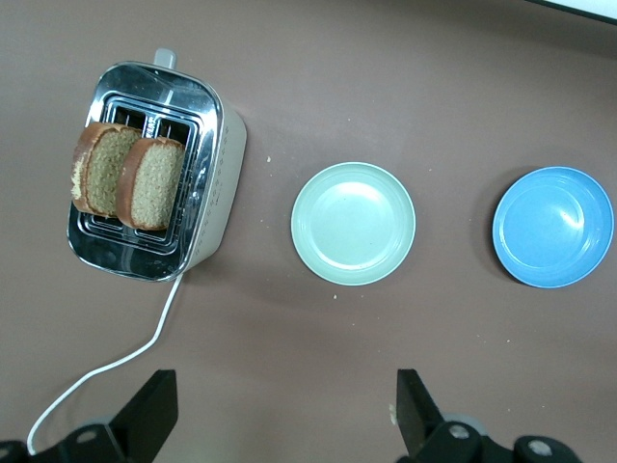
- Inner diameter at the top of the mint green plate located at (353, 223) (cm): 18.4
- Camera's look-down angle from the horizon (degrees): 84
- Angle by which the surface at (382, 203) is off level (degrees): 6
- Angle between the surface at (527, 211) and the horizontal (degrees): 2
